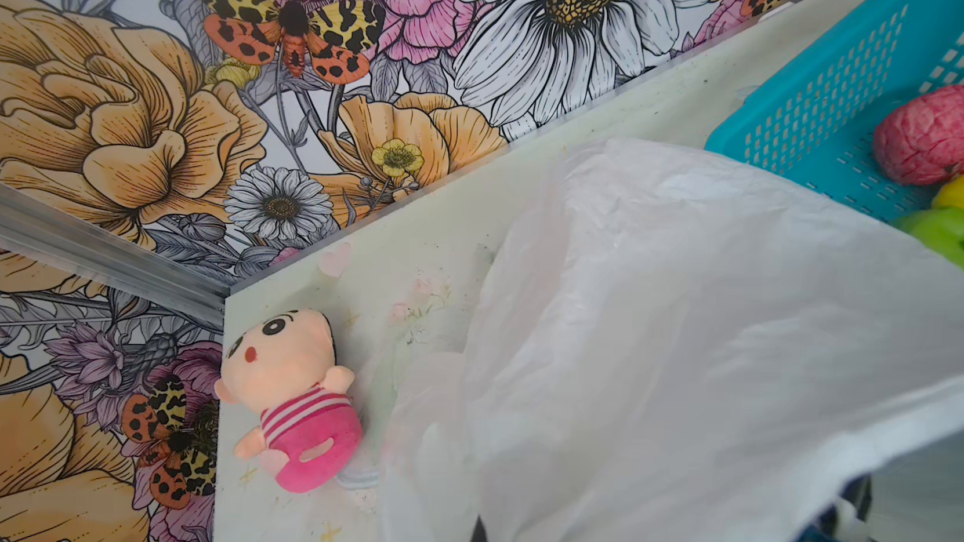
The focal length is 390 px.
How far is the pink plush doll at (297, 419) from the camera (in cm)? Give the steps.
True size ~ 16.5 cm
Opposite edges: (252, 328), (327, 480)
Size in pixels = sqrt((327 - 252)**2 + (480 - 328)**2) = 169 px
Depth = focal length * true size / size in pixels = 390 * 16.5 / 169 = 38.1 cm
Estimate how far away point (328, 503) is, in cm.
40.8
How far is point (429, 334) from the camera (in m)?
0.45
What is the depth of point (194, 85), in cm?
37.4
